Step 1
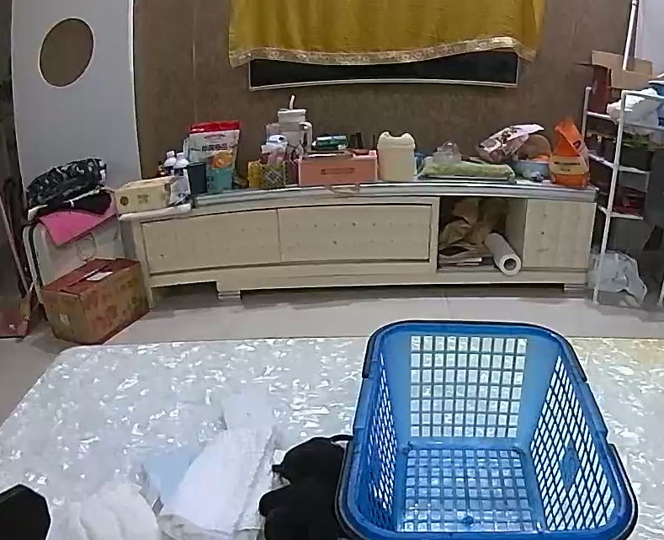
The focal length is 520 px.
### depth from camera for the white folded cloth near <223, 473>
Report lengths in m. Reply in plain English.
Approximately 0.45 m.

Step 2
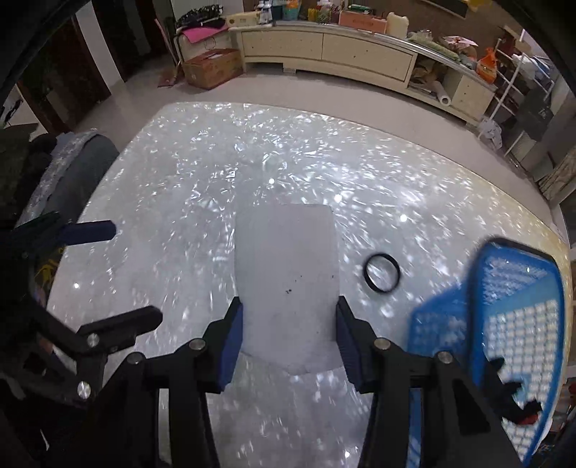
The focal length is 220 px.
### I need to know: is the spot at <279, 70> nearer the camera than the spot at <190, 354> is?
No

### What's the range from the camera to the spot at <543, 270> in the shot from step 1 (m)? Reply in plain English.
1.87 m.

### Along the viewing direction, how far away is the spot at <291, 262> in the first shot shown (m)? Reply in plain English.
1.93 m, roughly.

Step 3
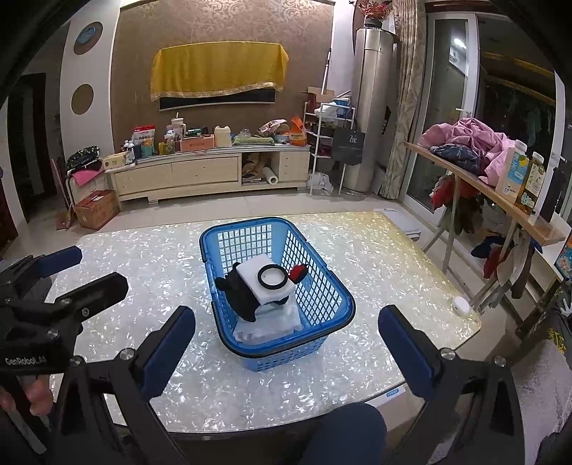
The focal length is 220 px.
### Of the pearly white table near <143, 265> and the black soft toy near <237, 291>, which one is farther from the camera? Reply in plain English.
The pearly white table is the more distant one.

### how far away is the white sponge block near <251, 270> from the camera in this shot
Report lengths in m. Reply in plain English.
It's roughly 0.32 m from the lens.

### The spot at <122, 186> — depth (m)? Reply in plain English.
Depth: 1.50 m.

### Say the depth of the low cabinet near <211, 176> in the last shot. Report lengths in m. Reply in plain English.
Close to 1.77 m.

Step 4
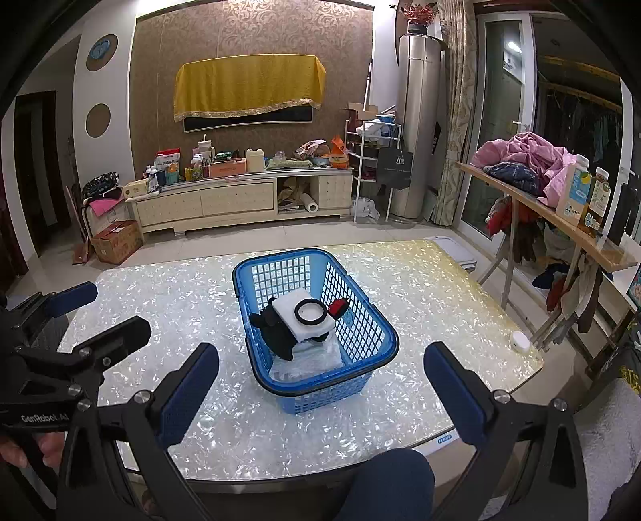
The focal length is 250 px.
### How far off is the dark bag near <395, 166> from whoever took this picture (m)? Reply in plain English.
Depth: 1.86 m.

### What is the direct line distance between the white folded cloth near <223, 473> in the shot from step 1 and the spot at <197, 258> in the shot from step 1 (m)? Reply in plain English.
About 1.58 m, straight-line.

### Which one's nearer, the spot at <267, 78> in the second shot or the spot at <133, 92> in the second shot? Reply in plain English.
Should be the spot at <267, 78> in the second shot.

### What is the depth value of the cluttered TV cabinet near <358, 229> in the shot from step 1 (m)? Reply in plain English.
1.87 m, roughly.

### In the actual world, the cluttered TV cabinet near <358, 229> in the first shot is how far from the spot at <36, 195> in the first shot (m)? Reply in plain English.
Straight line: 1.42 m.

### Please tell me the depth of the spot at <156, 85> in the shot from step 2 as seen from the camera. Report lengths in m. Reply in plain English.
The camera is 1.47 m from the spot at <156, 85> in the shot from step 2.

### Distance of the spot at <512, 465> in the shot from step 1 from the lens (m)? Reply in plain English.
0.47 m.

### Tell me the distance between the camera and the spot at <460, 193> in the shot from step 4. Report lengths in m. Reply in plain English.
Around 2.06 m.

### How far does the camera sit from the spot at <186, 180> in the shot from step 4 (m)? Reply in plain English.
About 1.61 m.

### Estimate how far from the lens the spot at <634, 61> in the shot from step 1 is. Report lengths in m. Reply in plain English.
It's 1.78 m away.

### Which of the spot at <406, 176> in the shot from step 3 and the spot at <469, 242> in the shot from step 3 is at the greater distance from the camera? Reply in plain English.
The spot at <406, 176> in the shot from step 3 is the more distant one.

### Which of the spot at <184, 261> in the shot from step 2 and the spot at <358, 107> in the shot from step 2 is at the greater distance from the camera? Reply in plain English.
The spot at <358, 107> in the shot from step 2 is the more distant one.

